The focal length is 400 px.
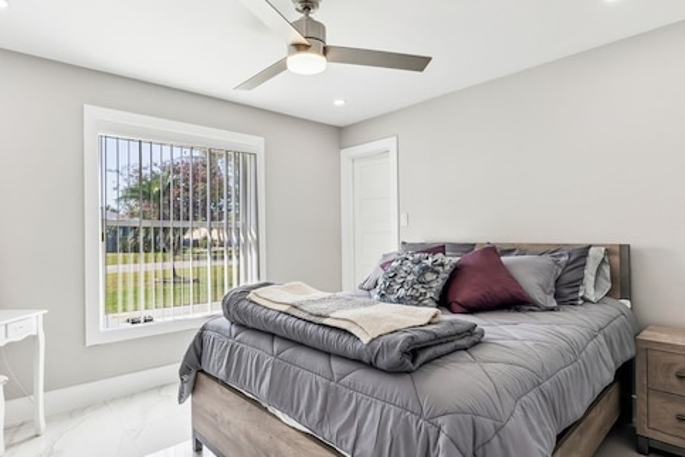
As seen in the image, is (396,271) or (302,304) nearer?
(302,304)

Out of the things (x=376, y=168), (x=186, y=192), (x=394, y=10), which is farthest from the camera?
(x=376, y=168)

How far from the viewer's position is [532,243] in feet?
10.2

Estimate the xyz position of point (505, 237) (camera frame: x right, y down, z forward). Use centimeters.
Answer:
(129, 7, 325)

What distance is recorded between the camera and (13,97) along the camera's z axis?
8.38 ft

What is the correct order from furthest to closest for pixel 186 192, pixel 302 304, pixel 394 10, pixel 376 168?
pixel 376 168
pixel 186 192
pixel 394 10
pixel 302 304

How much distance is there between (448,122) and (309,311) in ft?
8.51

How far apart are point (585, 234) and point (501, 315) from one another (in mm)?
1103

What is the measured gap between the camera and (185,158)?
11.3 feet

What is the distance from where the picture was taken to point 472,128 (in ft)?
11.4

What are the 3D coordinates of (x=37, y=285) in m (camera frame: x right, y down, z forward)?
(-2.10, 0.39, 2.62)

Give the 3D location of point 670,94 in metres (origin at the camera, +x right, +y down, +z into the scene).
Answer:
(1.97, -0.81, 2.52)

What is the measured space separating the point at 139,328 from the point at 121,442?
0.95 m

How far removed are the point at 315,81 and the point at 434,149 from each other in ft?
4.16

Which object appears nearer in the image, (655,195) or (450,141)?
(655,195)

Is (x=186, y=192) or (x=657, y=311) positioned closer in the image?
(x=657, y=311)

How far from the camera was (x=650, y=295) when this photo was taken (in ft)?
8.54

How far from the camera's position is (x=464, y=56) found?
285 cm

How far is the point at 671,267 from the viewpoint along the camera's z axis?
2.52 m

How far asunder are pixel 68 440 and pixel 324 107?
3273mm

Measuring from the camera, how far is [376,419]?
123 centimetres

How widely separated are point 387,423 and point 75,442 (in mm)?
2152

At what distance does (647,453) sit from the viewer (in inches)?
88.4
